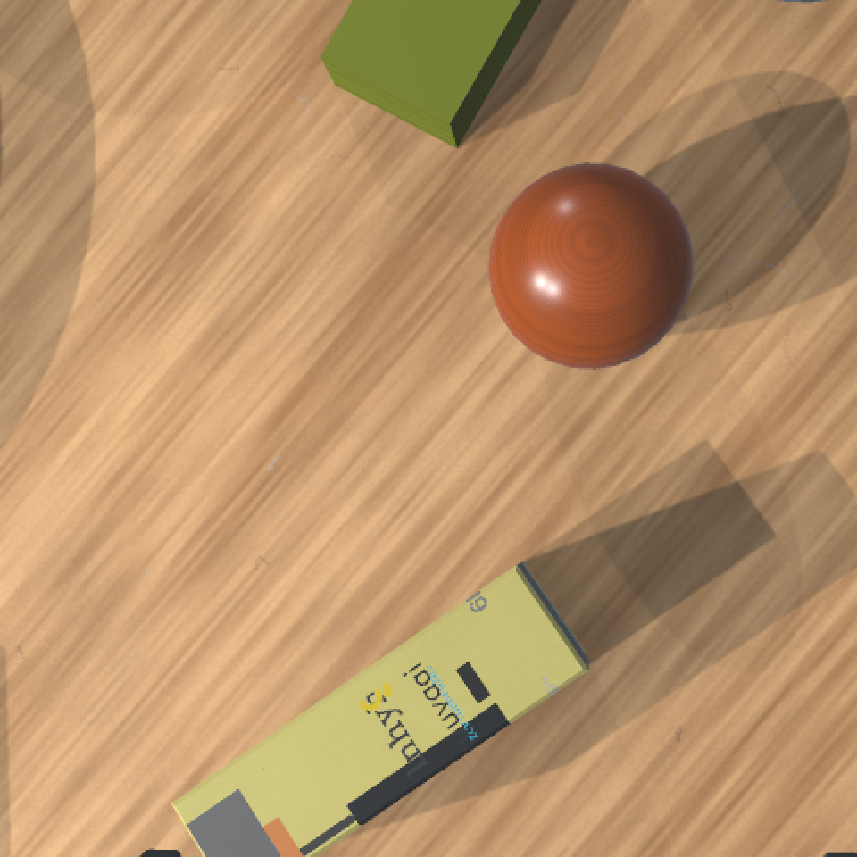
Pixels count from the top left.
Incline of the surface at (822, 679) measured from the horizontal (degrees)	0
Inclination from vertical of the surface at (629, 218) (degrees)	66
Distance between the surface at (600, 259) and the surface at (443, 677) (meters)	0.080
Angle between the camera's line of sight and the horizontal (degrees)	81
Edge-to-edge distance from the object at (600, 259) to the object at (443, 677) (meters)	0.039
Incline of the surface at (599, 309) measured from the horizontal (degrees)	37
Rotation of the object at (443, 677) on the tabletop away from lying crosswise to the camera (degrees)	34
